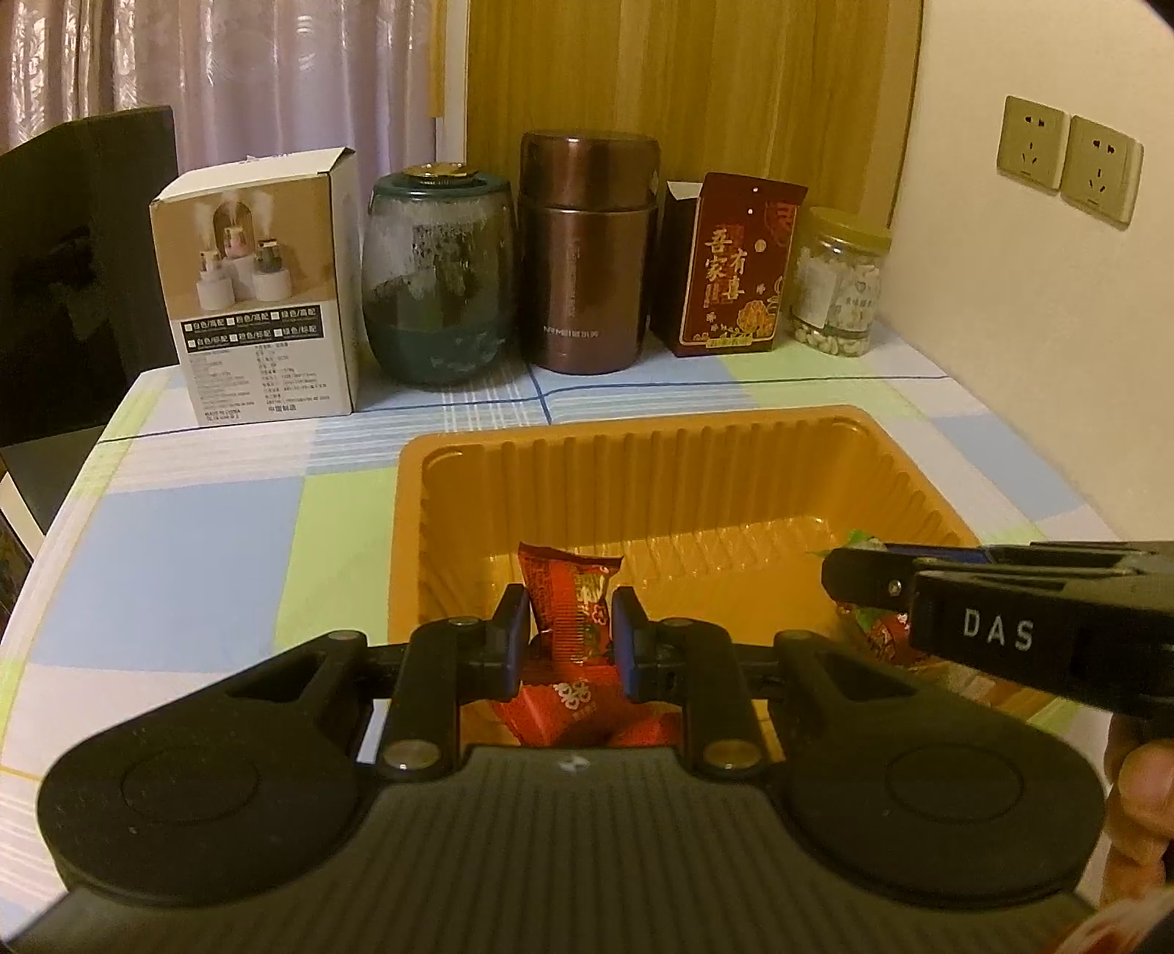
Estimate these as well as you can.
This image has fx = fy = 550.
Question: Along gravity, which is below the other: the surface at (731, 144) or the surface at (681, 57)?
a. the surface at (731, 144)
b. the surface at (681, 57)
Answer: a.

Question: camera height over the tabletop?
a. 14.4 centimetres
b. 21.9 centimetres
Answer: b.

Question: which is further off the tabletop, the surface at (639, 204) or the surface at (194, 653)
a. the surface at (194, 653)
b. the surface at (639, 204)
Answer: b.

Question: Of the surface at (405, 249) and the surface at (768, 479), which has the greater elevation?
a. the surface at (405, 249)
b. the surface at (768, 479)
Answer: a.

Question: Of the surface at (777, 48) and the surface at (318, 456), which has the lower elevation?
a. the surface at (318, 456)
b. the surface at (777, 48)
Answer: a.

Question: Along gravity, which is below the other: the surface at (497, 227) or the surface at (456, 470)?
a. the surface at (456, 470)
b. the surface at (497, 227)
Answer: a.

